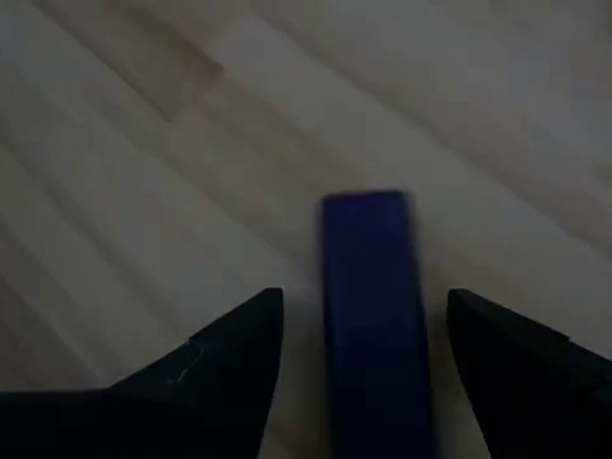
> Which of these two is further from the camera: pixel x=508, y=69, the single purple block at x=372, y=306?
pixel x=508, y=69
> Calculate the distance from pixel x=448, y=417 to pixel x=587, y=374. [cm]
~5 cm
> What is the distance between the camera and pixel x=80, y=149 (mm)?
~132 mm
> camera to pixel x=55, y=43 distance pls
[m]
~0.15 m
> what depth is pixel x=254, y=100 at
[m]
~0.13 m
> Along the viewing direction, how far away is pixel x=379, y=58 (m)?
~0.13 m
